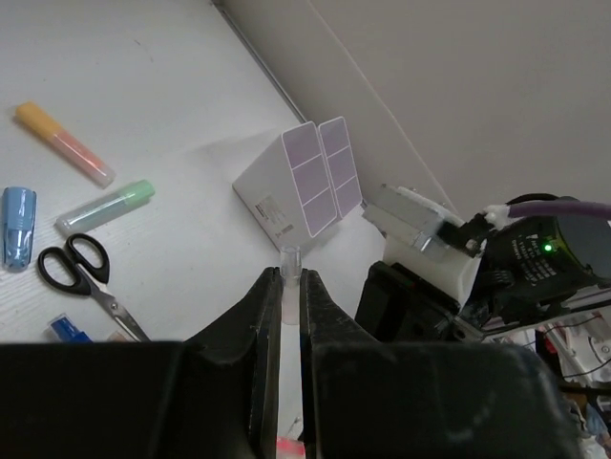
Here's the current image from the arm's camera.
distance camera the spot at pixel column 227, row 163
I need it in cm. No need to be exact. 61 centimeters.
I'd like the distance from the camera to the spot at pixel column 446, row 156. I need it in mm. I'd estimate 777 millimeters.
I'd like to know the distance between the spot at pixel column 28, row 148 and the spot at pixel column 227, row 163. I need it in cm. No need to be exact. Just about 27 centimeters.
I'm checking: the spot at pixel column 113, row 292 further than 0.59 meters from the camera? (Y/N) N
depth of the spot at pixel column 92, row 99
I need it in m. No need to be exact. I'd estimate 0.49 meters.
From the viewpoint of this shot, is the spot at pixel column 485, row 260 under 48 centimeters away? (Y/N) Y
